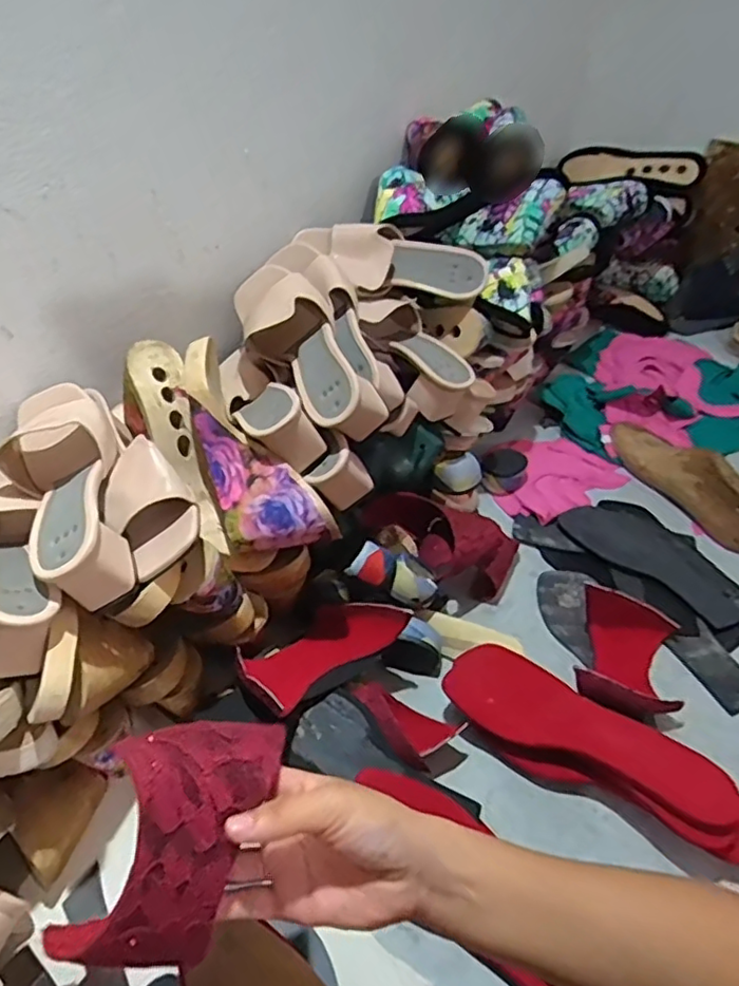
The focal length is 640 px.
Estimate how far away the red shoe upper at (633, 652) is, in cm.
63.1
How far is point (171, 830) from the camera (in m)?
0.30
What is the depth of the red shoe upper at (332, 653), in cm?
58.9
